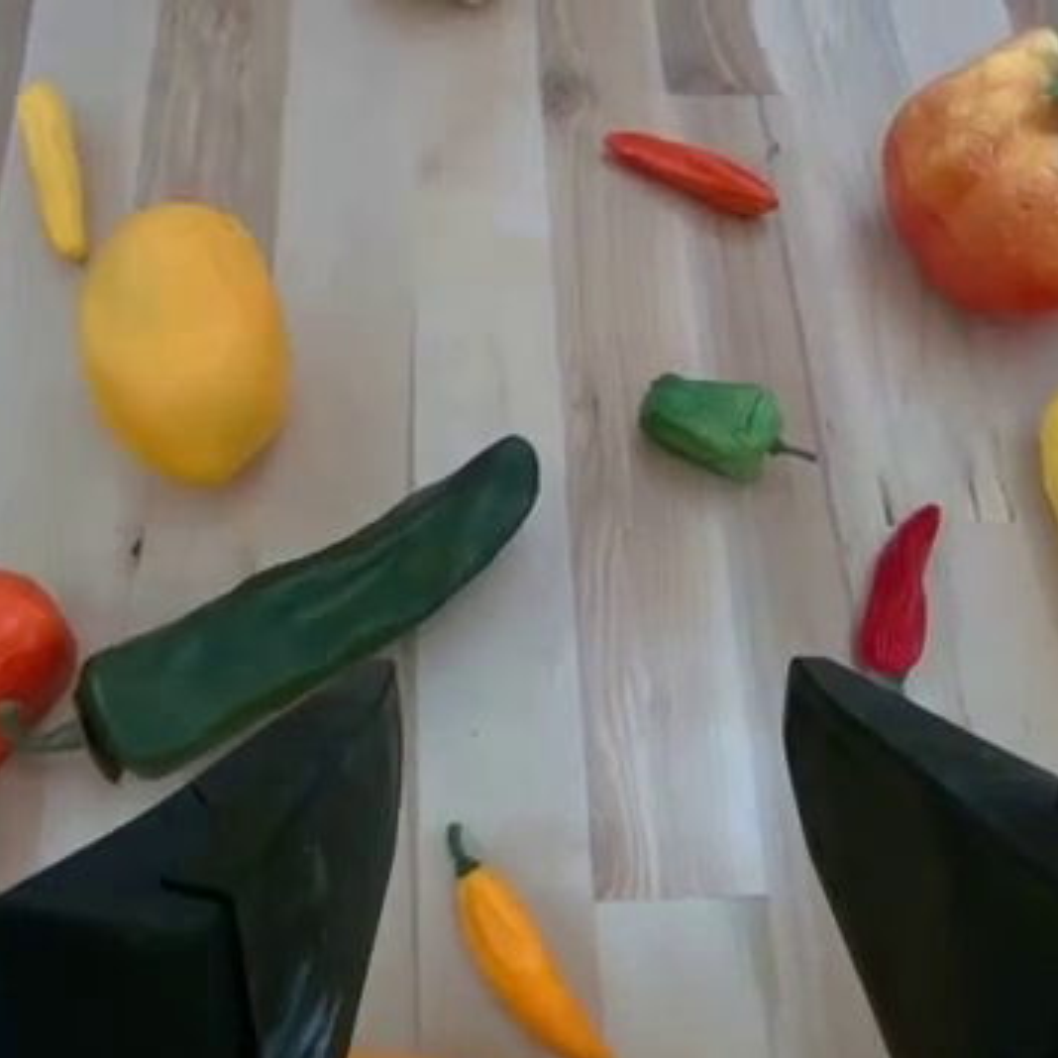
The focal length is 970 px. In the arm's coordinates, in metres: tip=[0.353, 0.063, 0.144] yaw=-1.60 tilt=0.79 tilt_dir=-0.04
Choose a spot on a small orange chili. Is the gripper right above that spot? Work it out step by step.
Small orange chili: pixel (524, 958)
Going straight down, the gripper lands at: (541, 856)
Gap right in the picture ≈ -0.005 m
Gap up in the picture ≈ -0.024 m
Picture right, in the arm's axes = (cos(yaw), sin(yaw)) = (cos(-1.60), sin(-1.60)) = (-0.029, -1.000)
Picture up, in the arm's axes = (-sin(yaw), cos(yaw)) = (1.000, -0.029)
Move = gap right · picture right + gap up · picture up = -0.005 · (-0.029, -1.000) + (-0.024) · (1.000, -0.029) = (-0.024, 0.006) m
Target = tip + move = (0.353, 0.063) + (-0.024, 0.006) = (0.329, 0.069) m
Distance to move = √((-0.024)² + 0.006²) = 0.025 m
Lined up (within 0.02 m)? 0.025 ≥ 0.02, so no
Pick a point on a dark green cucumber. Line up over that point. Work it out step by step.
Dark green cucumber: pixel (298, 607)
Going straight down, the gripper lands at: (541, 856)
Gap right in the picture ≈ -0.060 m
Gap up in the picture ≈ 0.053 m
Picture right, in the arm's axes = (cos(yaw), sin(yaw)) = (cos(-1.60), sin(-1.60)) = (-0.029, -1.000)
Picture up, in the arm's axes = (-sin(yaw), cos(yaw)) = (1.000, -0.029)
Move = gap right · picture right + gap up · picture up = -0.060 · (-0.029, -1.000) + 0.053 · (1.000, -0.029) = (0.055, 0.058) m
Target = tip + move = (0.353, 0.063) + (0.055, 0.058) = (0.408, 0.121) m
Distance to move = √(0.055² + 0.058²) = 0.080 m
Lined up to begin with (within 0.02 m)? 0.080 ≥ 0.02, so no
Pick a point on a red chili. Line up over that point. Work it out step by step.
Red chili: pixel (901, 595)
Going straight down, the gripper lands at: (541, 856)
Gap right in the picture ≈ 0.097 m
Gap up in the picture ≈ 0.066 m
Picture right, in the arm's axes = (cos(yaw), sin(yaw)) = (cos(-1.60), sin(-1.60)) = (-0.029, -1.000)
Picture up, in the arm's axes = (-sin(yaw), cos(yaw)) = (1.000, -0.029)
Move = gap right · picture right + gap up · picture up = 0.097 · (-0.029, -1.000) + 0.066 · (1.000, -0.029) = (0.063, -0.099) m
Target = tip + move = (0.353, 0.063) + (0.063, -0.099) = (0.416, -0.036) m
Distance to move = √(0.063² + (-0.099)²) = 0.117 m
Lined up to begin with (within 0.02 m)? 0.117 ≥ 0.02, so no
